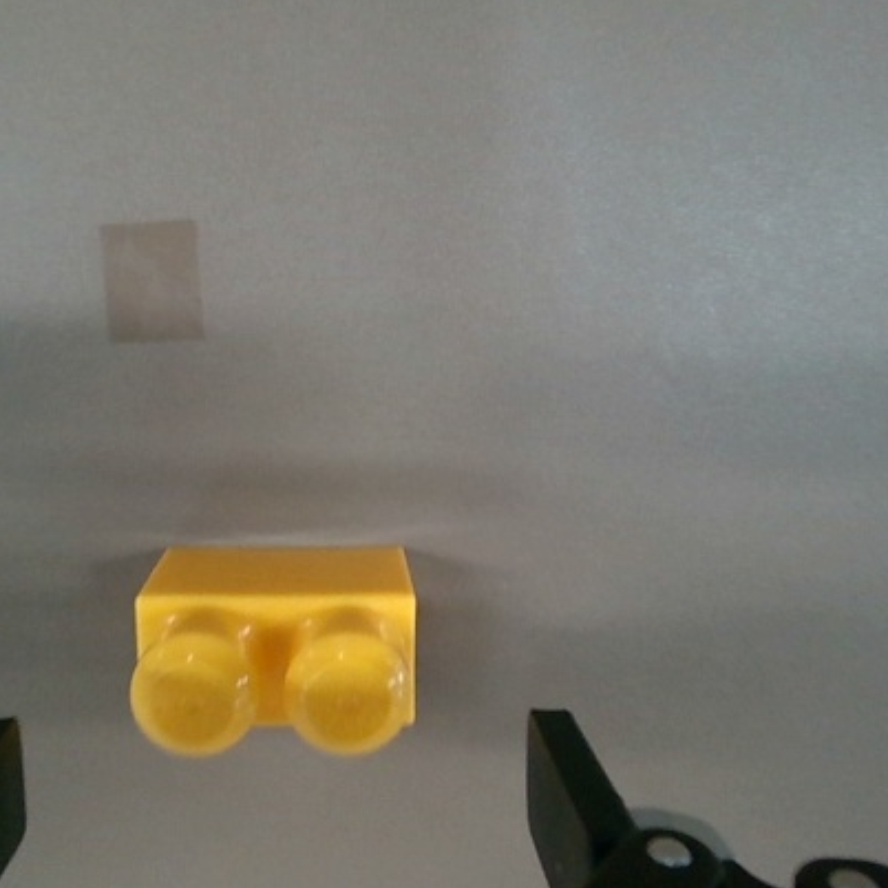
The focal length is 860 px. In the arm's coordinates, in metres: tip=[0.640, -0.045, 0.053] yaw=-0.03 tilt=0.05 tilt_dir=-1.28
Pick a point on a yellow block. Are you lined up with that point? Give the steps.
Yellow block: pixel (294, 639)
Where the gripper would land: (282, 702)
Error right in the picture ≈ 0.003 m
Error up in the picture ≈ 0.007 m
Picture right, in the arm's axes = (cos(yaw), sin(yaw)) = (cos(-0.03), sin(-0.03)) = (1.000, -0.030)
Picture up, in the arm's axes = (-sin(yaw), cos(yaw)) = (0.030, 1.000)
Move = error right · picture right + error up · picture up = 0.003 · (1.000, -0.030) + 0.007 · (0.030, 1.000) = (0.003, 0.007) m
New position = tip + move = (0.640, -0.045) + (0.003, 0.007) = (0.643, -0.038) m
Length of the move = √(0.003² + 0.007²) = 0.008 m
Lined up (within 0.02 m)? 0.008 < 0.02, so yes
